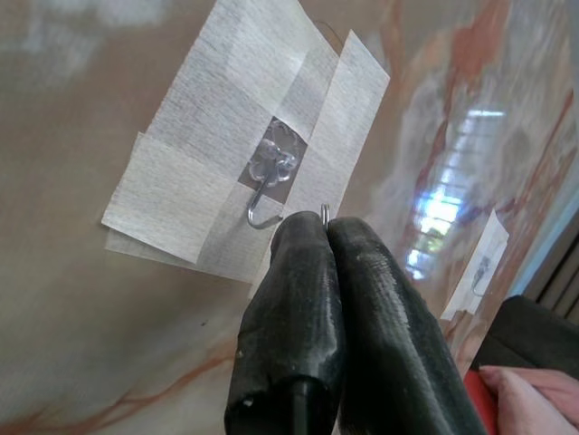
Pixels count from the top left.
1. Which has the larger distance to the camera, pixel (49,21) or pixel (305,122)?
Pixel (305,122).
2. Which has the larger distance to the camera, pixel (457,277) or pixel (225,44)?
Pixel (457,277).
3. Which has the larger distance to the camera, pixel (174,373) or pixel (398,62)?
Pixel (398,62).
4. For the log: distance between pixel (174,373) and pixel (225,44)?
4.9 inches.
5. For this image, determine the depth of pixel (263,98).
5.0 inches.
